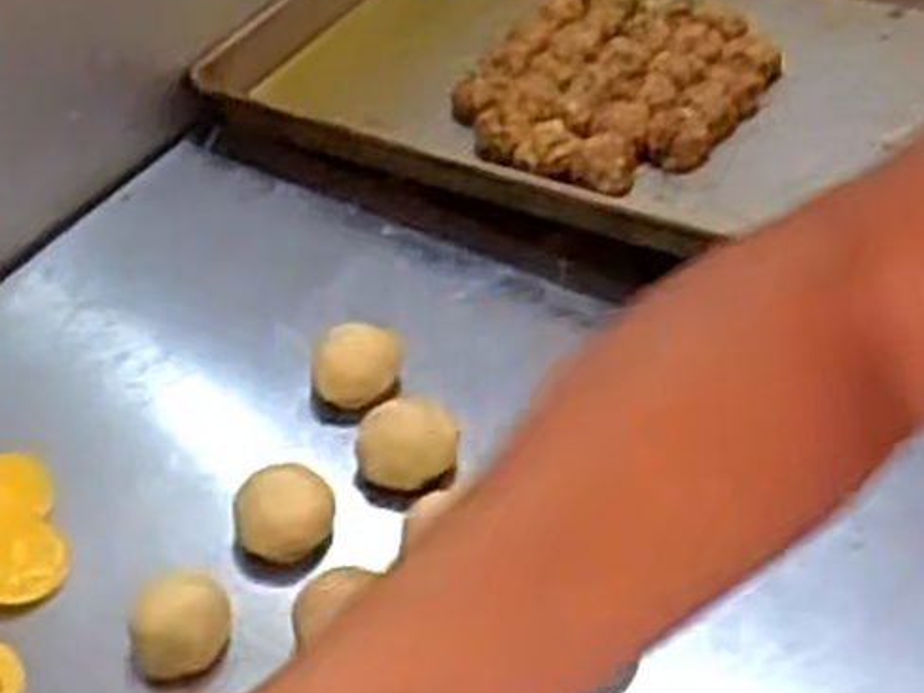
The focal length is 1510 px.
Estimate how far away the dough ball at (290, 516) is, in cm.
89.7
